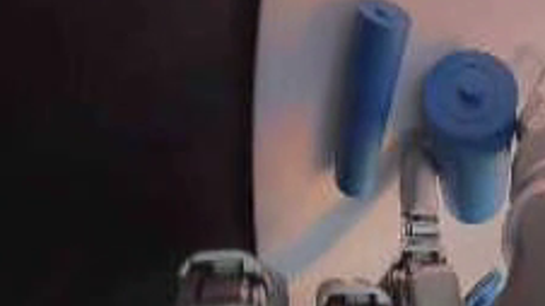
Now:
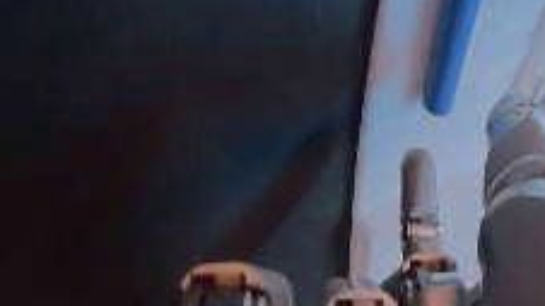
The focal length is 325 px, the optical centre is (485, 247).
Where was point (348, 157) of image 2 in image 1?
[244, 240]
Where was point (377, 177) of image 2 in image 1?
[287, 260]
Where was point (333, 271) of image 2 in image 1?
out of view
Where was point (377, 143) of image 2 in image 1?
[281, 224]
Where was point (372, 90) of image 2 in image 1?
[262, 162]
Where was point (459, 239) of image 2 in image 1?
out of view
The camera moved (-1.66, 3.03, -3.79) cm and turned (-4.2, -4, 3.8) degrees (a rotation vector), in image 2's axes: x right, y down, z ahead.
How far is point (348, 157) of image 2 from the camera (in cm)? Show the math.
In image 1: (244, 240)
Lens distortion: too large to triangulate
Depth ≈ 14.3 cm
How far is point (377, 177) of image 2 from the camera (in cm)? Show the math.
In image 1: (287, 260)
Lens distortion: too large to triangulate
Depth ≈ 16.3 cm
